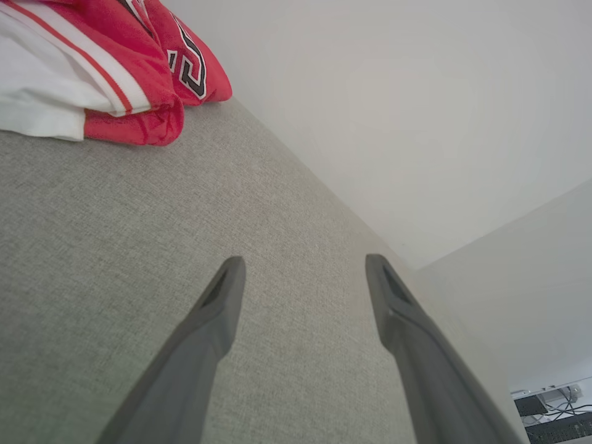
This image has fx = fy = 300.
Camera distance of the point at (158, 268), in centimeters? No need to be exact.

17

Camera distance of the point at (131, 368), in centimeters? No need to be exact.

14

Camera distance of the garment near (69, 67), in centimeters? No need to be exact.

16

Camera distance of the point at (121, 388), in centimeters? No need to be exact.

14

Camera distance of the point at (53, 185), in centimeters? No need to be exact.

16

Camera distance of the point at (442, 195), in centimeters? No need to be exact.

68

